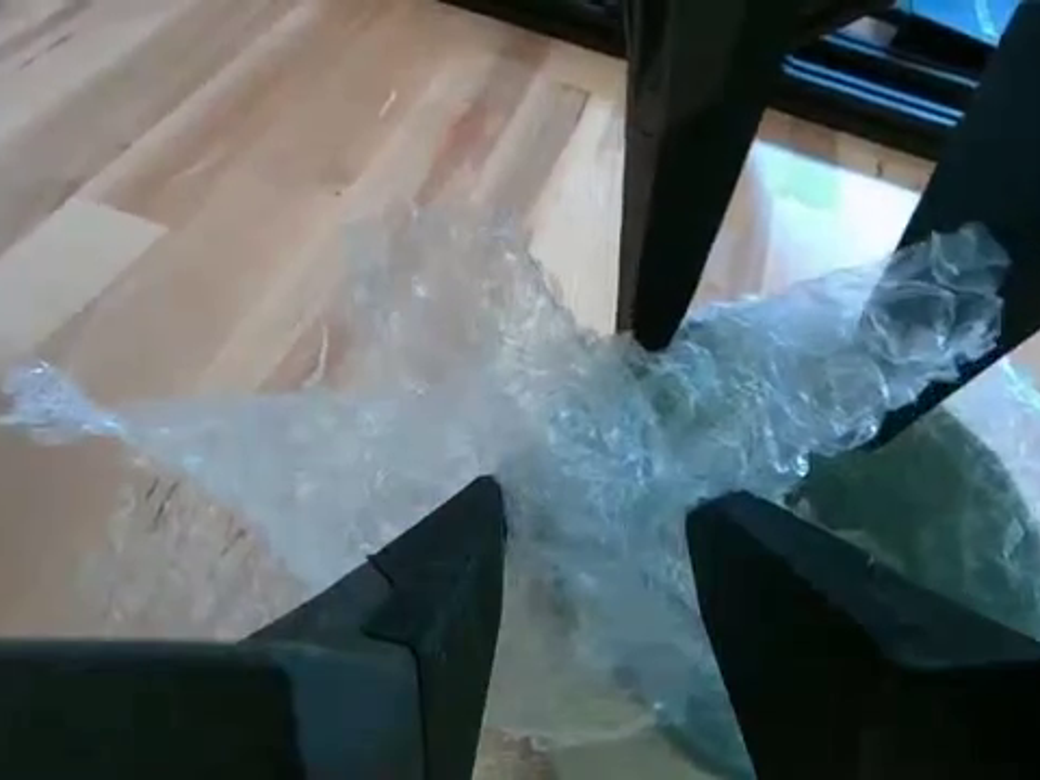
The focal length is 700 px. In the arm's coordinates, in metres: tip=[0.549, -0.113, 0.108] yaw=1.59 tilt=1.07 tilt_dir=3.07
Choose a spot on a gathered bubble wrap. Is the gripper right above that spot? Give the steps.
Gathered bubble wrap: at (594, 488)
Where the gripper would land: (574, 545)
Gap right in the picture ≈ 0.003 m
Gap up in the picture ≈ 0.009 m
Picture right, in the arm's axes = (cos(yaw), sin(yaw)) = (cos(1.59), sin(1.59)) = (-0.019, 1.000)
Picture up, in the arm's axes = (-sin(yaw), cos(yaw)) = (-1.000, -0.019)
Move = gap right × picture right + gap up × picture up = 0.003 × (-0.019, 1.000) + 0.009 × (-1.000, -0.019) = (-0.009, 0.003) m
Target = tip + move = (0.549, -0.113) + (-0.009, 0.003) = (0.540, -0.110) m
Length of the move = √((-0.009)² + 0.003²) = 0.009 m
Lined up (within 0.02 m)? 0.009 < 0.02, so yes
